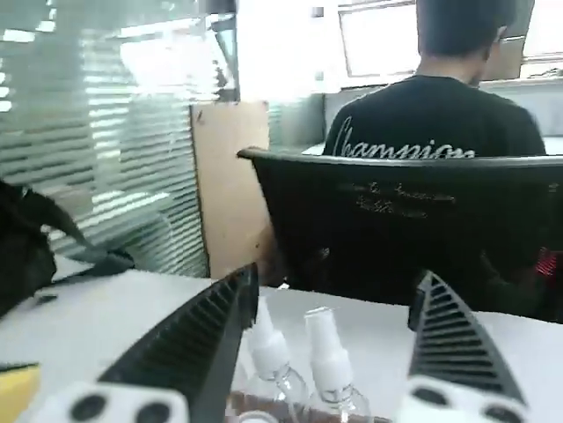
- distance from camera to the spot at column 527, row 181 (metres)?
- roughly 0.476 metres
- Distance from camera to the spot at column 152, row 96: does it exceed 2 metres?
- nope
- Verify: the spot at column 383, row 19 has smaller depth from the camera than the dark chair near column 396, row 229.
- nope
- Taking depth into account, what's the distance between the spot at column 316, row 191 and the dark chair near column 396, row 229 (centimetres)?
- roughly 13.3 centimetres
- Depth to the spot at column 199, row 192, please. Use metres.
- roughly 1.167 metres
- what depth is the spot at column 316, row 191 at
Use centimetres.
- roughly 61.6 centimetres
